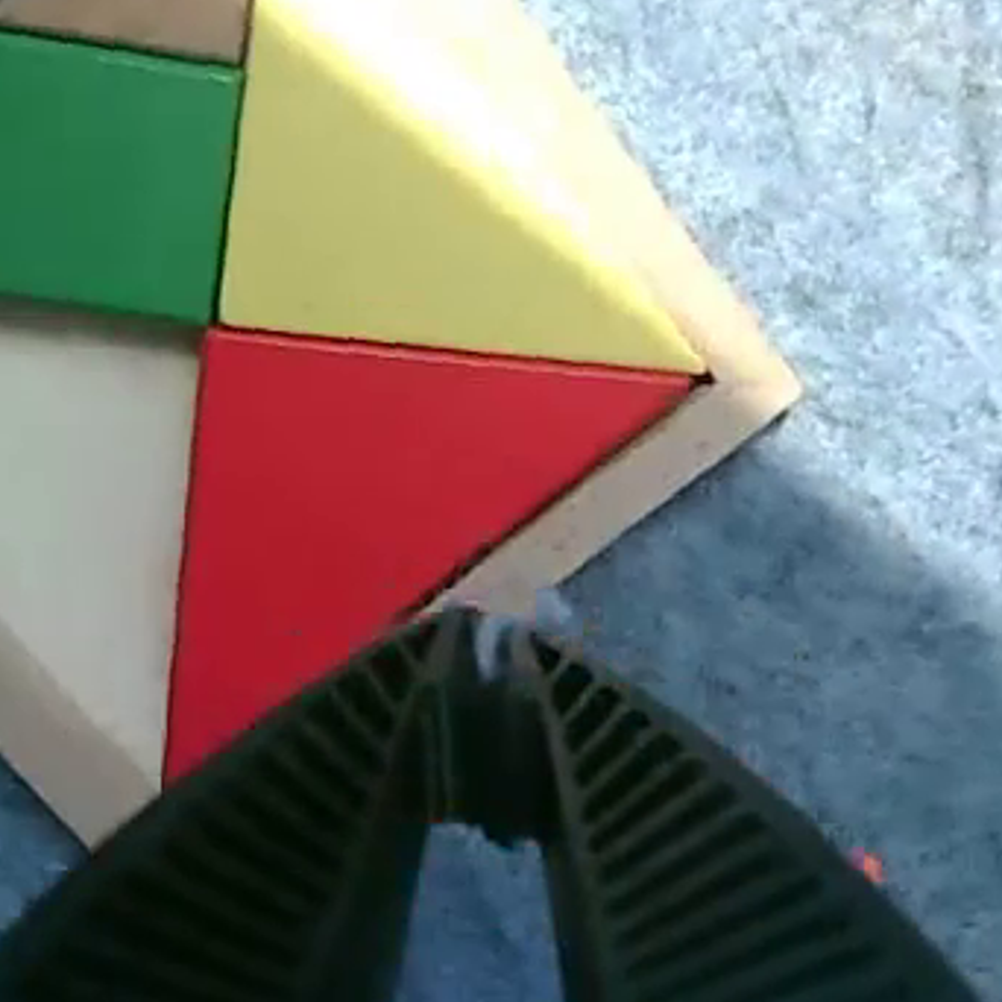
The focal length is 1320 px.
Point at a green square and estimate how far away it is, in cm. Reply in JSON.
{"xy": [98, 145], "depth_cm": 17.5}
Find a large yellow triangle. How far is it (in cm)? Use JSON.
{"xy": [396, 209], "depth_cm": 18.1}
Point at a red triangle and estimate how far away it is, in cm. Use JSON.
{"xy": [355, 467], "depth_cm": 18.3}
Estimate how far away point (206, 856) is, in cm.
9.0
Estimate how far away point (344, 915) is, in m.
0.09
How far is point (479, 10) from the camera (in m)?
0.19
